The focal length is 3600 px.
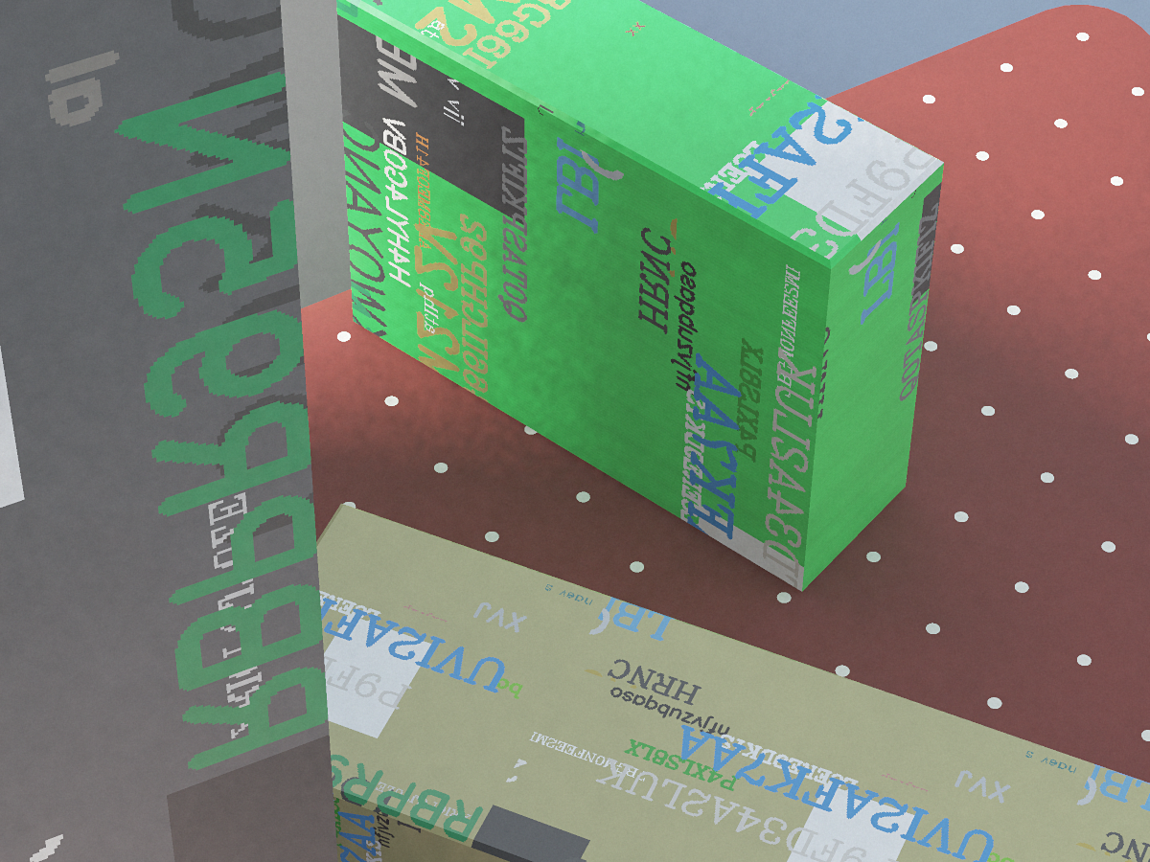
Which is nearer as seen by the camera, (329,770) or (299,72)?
(329,770)

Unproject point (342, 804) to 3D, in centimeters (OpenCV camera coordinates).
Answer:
(-3.2, 5.2, 50.1)

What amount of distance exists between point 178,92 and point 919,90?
14.44 inches

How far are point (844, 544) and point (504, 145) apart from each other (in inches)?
3.38

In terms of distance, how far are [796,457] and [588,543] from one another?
0.147ft

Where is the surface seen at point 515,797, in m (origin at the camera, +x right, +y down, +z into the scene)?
(-0.008, 0.051, 0.500)

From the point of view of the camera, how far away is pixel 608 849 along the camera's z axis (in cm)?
49.4

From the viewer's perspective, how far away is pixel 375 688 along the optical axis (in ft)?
1.681

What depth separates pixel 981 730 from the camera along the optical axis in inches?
20.02

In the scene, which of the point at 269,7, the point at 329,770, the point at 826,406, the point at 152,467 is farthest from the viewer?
the point at 826,406

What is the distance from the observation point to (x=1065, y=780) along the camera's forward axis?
0.503 meters

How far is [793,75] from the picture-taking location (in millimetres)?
1089

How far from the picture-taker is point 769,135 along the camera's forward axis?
21.00 inches

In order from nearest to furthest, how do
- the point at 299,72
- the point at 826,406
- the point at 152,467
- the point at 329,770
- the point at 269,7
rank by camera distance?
the point at 269,7 < the point at 152,467 < the point at 329,770 < the point at 826,406 < the point at 299,72

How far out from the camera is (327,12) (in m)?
0.663

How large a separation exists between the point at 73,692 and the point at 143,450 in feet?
0.104

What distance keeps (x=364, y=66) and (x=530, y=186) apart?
0.034 m

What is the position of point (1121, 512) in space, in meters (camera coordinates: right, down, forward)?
(0.088, 0.013, 0.583)

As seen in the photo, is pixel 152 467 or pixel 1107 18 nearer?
pixel 152 467

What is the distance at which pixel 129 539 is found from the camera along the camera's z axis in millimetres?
334

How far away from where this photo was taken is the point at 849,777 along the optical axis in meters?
0.503

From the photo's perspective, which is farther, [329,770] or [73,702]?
[329,770]

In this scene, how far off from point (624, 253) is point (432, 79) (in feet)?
0.131
